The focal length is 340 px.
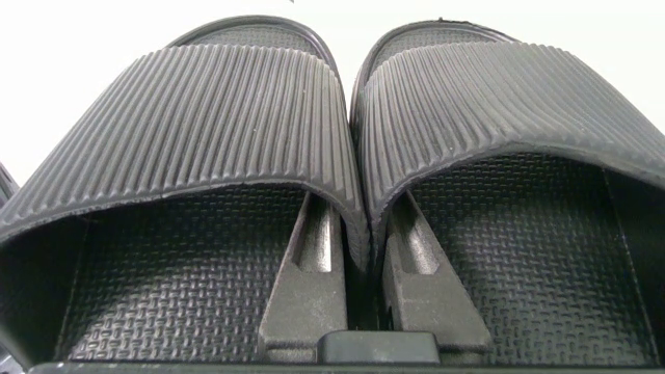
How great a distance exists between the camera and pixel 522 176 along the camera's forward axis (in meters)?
0.110

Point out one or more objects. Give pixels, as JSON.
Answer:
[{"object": "black slippers", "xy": [208, 114]}]

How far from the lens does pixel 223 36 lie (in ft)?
0.540

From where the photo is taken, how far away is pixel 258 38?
167 mm
